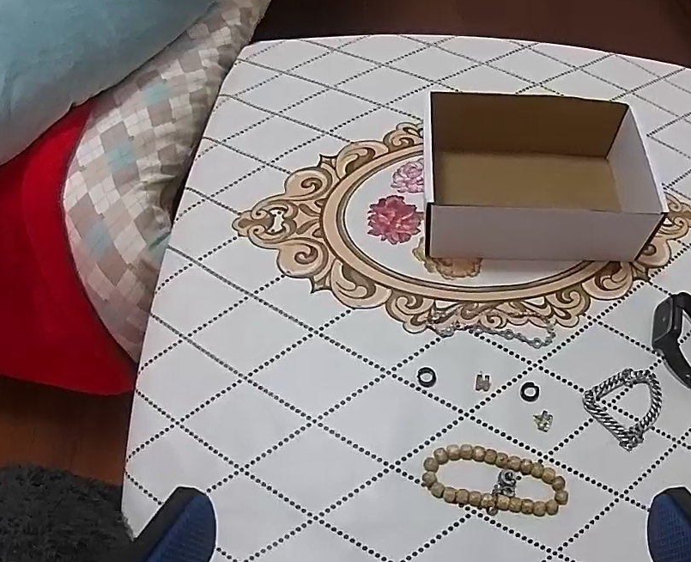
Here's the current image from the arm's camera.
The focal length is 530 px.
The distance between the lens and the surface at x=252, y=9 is 26.0 inches.
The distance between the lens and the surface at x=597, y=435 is 12.8 inches.
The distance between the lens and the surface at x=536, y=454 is 12.8 inches.
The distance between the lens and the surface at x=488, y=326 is 14.7 inches.
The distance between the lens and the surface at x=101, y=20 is 17.7 inches.
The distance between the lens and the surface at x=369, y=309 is 15.4 inches.
